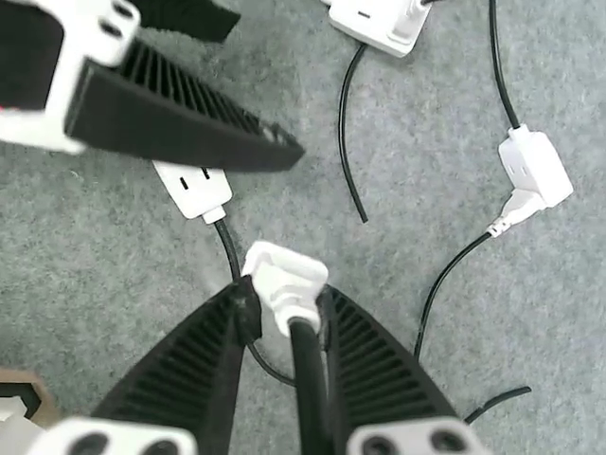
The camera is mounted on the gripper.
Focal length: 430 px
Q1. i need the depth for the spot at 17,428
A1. 200 mm.

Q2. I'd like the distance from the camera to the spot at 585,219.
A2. 332 mm.

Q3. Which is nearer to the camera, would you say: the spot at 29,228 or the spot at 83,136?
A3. The spot at 83,136.

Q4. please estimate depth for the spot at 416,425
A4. 75 mm.

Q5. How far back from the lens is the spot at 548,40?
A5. 294 mm.

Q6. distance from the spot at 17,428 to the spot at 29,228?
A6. 96 mm.

